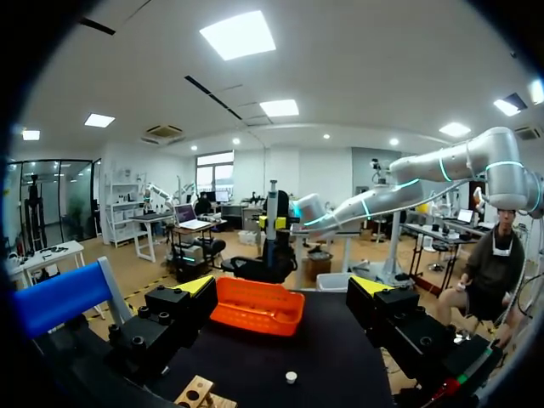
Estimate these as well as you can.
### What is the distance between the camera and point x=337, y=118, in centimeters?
About 314.4 centimeters.

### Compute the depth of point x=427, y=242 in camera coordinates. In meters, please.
The camera is 3.041 meters from point x=427, y=242.

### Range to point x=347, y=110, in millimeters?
Approximately 2739 millimeters.

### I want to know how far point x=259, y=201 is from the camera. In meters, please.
It's about 4.741 meters away.

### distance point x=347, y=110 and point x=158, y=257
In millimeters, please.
About 4336 millimeters.

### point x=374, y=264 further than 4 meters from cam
no

